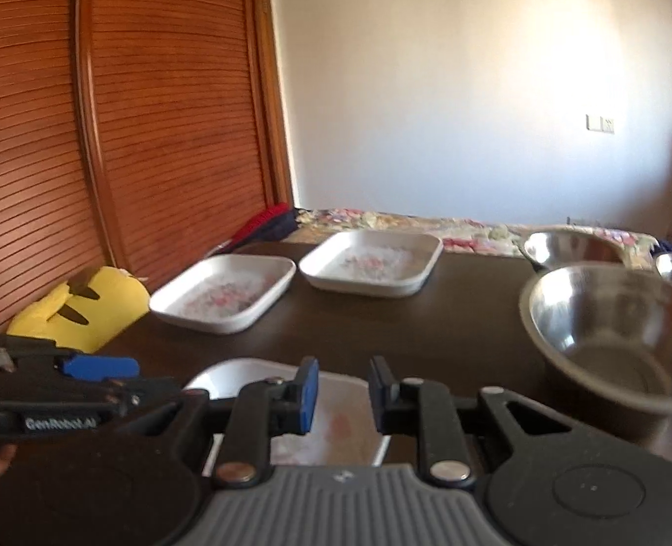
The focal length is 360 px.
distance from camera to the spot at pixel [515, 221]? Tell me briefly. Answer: 188.9 cm from the camera.
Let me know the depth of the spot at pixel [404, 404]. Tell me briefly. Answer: Its depth is about 9.4 cm.
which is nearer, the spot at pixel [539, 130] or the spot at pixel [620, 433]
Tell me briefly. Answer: The spot at pixel [620, 433], I think.
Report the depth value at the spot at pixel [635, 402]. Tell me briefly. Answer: Roughly 12.2 cm.
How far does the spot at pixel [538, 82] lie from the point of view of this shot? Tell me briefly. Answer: 152.1 cm from the camera.
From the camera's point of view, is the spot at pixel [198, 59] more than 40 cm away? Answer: yes
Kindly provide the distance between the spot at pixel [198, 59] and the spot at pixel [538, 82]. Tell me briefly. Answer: Roughly 163.9 cm in a straight line.
